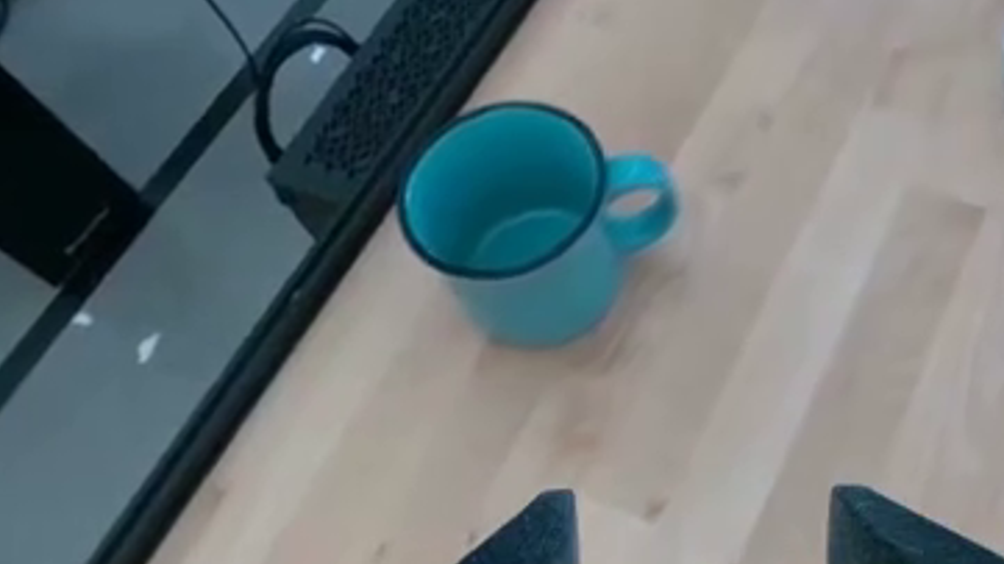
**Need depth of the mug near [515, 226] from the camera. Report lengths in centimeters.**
Somewhere near 53.6 cm.

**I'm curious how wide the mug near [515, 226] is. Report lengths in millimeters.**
Just about 132 mm.

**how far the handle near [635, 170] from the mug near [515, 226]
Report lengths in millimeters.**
About 90 mm apart.

